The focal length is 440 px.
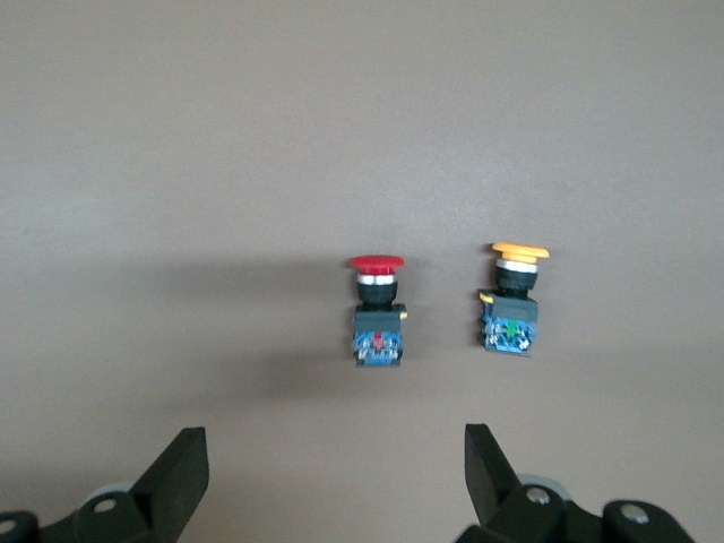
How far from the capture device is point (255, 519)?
0.355 meters

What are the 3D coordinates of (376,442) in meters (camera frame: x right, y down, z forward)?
(0.009, 0.135, 0.347)

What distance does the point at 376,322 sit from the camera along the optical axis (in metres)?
0.314

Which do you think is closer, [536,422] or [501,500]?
[501,500]

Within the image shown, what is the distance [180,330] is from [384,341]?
16.1 cm

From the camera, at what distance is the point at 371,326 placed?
31.3 cm

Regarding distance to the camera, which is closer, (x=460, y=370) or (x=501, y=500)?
(x=501, y=500)

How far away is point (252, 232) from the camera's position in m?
0.335

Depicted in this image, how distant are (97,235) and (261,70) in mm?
179

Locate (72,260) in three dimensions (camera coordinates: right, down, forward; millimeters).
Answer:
(-228, -10, 340)

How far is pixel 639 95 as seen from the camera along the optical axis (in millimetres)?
319

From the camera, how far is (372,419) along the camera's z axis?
1.133 ft

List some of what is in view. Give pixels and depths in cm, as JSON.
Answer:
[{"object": "red-capped button", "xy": [379, 307], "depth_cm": 31.9}, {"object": "orange-capped button", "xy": [515, 299], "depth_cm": 30.8}]

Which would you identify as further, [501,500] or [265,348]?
[265,348]

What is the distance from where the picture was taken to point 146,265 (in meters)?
0.339

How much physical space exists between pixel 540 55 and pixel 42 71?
0.372 m

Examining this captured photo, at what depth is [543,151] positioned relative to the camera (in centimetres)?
32.4

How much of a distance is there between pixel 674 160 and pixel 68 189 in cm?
46.0
